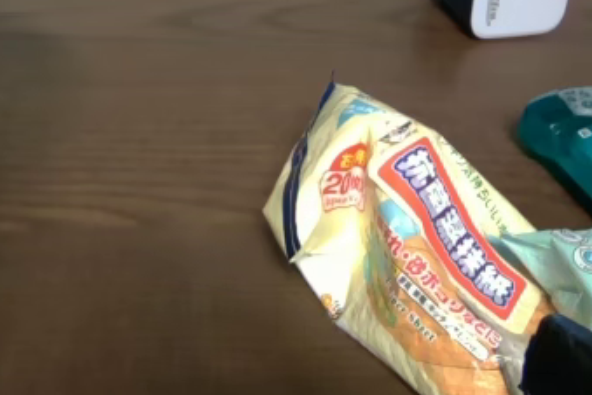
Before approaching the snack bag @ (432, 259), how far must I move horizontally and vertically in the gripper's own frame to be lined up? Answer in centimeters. Right: 7.4 cm; down: 7.1 cm.
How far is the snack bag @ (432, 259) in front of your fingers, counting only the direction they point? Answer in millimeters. Approx. 116 mm.
